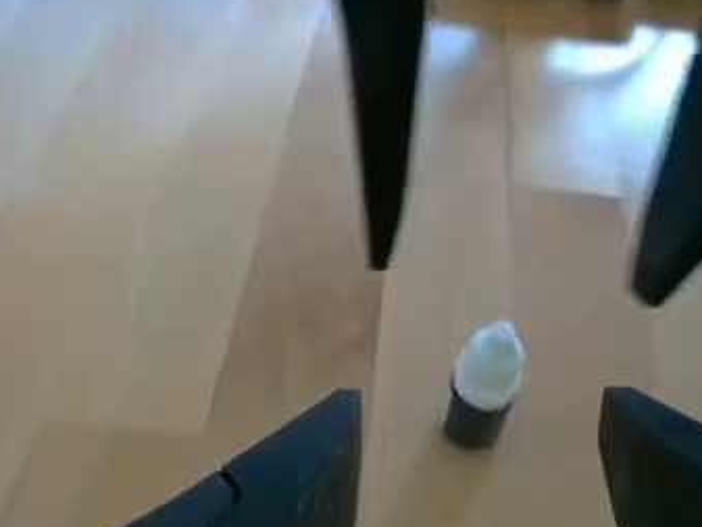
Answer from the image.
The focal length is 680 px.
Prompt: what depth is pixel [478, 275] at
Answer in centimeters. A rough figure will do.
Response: Its depth is about 24 centimeters.

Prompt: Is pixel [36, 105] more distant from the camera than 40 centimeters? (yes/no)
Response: No.

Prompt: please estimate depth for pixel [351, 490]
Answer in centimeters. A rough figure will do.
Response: 9 centimeters or so.

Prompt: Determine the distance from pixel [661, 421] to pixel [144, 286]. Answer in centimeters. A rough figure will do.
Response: I'd say 19 centimeters.

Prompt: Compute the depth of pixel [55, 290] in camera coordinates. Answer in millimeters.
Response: 235 millimeters or so.

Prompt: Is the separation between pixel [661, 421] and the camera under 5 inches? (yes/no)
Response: Yes.

